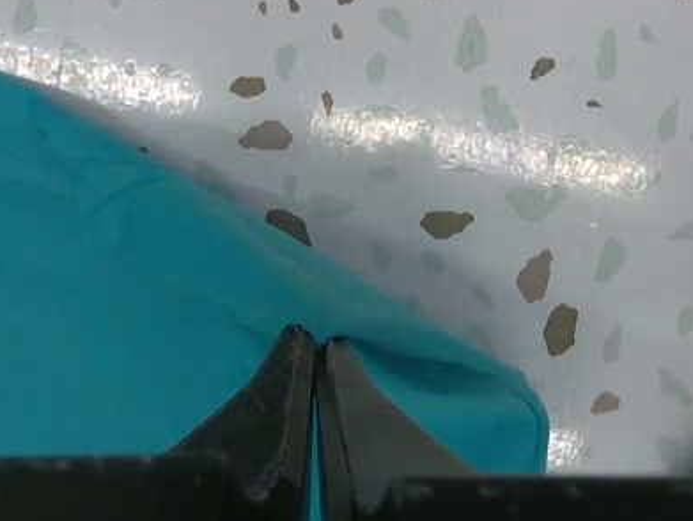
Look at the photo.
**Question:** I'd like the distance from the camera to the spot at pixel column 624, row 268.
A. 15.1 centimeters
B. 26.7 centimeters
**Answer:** B

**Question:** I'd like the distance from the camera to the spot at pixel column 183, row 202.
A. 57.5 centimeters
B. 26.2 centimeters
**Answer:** B

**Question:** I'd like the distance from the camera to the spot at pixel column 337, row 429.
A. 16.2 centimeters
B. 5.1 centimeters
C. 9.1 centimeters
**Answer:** C

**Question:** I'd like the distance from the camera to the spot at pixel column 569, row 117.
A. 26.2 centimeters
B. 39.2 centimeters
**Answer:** A

